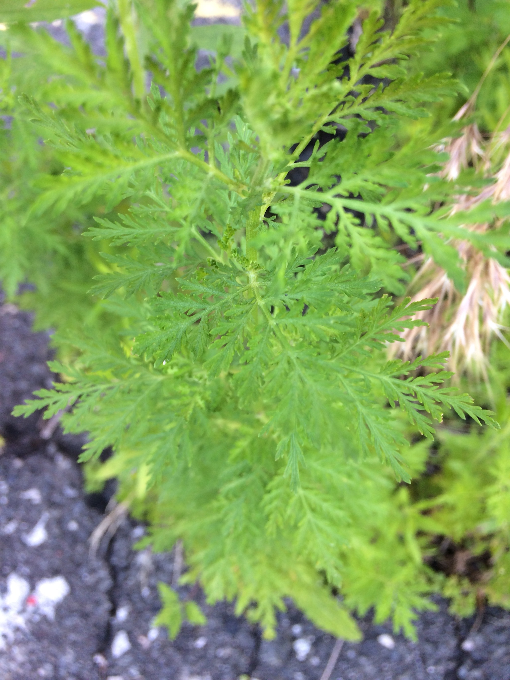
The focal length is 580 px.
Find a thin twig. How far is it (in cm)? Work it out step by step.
Location: (109, 525)
Opposite edges: (88, 552), (131, 495)
Size in the image = sqrt((131 - 88)^2 + (552 - 495)^2) = 71 px
Real size: about 3.5 cm
Distance = focal length * real size / size in the image = 580 * 3.5 / 71 = 28.6 cm
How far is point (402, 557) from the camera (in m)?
0.251
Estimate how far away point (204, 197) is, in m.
0.121
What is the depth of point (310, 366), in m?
0.138
